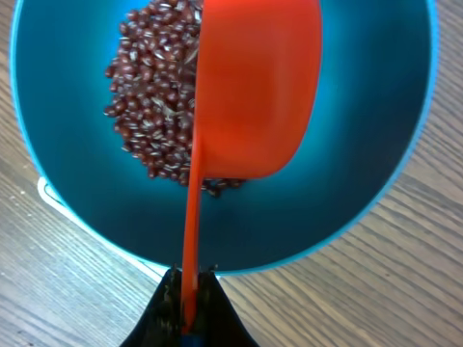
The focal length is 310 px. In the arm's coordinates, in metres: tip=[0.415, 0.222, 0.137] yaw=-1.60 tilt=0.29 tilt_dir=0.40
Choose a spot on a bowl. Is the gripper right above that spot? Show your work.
Bowl: at (271, 221)
Spot straight below the gripper: (215, 212)
Gap right in the picture ≈ 0.029 m
Gap up in the picture ≈ 0.000 m
Picture right, in the arm's axes = (cos(yaw), sin(yaw)) = (cos(-1.60), sin(-1.60)) = (-0.029, -1.000)
Picture up, in the arm's axes = (-sin(yaw), cos(yaw)) = (1.000, -0.029)
Move = gap right × picture right + gap up × picture up = 0.029 × (-0.029, -1.000) + 0.000 × (1.000, -0.029) = (-0.001, -0.029) m
Target = tip + move = (0.415, 0.222) + (-0.001, -0.029) = (0.414, 0.193) m
Length of the move = √((-0.001)² + (-0.029)²) = 0.029 m
Lined up (within 0.02 m)? 0.029 ≥ 0.02, so no
